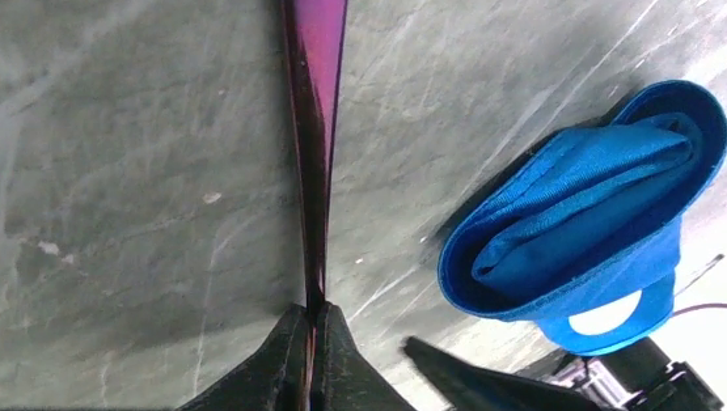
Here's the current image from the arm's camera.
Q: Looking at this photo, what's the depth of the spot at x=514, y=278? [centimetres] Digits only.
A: 16.2
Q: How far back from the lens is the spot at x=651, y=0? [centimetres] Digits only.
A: 13.7
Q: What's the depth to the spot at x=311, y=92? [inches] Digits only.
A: 3.5
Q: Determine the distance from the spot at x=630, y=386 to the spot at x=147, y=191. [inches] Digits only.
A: 26.2
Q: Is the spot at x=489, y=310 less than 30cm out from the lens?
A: Yes
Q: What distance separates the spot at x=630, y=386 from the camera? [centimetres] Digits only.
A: 62.6
